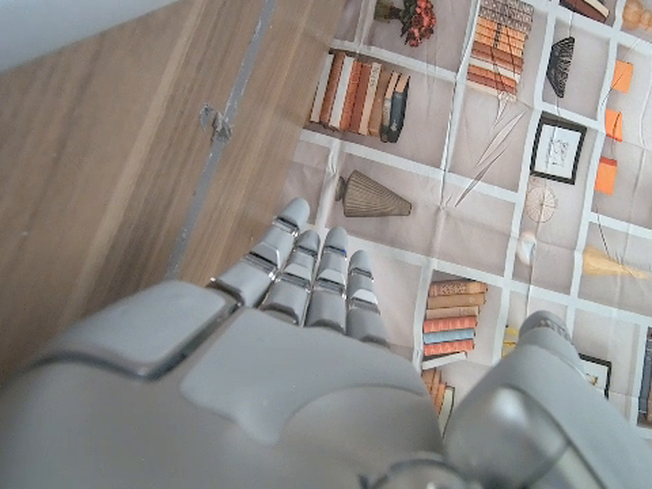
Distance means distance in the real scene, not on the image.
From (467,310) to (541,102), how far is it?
1.296 feet

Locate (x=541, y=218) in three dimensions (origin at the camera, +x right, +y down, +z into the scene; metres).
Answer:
(0.408, -0.047, 0.522)

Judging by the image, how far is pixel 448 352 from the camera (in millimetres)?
504

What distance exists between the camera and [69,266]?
0.155 metres

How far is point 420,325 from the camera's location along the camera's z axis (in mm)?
510

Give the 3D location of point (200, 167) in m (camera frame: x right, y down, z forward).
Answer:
(-0.091, -0.052, 0.242)

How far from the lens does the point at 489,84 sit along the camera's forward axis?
53.9 centimetres

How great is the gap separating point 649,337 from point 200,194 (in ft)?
2.642

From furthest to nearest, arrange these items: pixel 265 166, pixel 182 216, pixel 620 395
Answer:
pixel 620 395 > pixel 265 166 > pixel 182 216

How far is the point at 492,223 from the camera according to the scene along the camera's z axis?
52.2cm

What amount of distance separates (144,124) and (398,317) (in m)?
0.439

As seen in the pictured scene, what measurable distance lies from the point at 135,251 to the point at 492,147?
56.6cm

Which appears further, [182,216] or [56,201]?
[182,216]

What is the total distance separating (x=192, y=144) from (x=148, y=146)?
43mm

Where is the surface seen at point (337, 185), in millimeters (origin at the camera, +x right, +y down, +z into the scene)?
(24, -94, 529)

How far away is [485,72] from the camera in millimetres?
541

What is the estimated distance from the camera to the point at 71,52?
0.414ft

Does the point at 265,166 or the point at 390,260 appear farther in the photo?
the point at 390,260

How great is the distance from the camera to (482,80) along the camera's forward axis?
1.770 feet

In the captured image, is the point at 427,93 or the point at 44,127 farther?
the point at 427,93

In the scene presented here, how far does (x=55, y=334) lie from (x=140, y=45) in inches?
5.14

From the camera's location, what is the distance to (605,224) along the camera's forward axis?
0.521 metres

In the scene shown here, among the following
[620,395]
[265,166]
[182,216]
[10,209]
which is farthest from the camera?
[620,395]
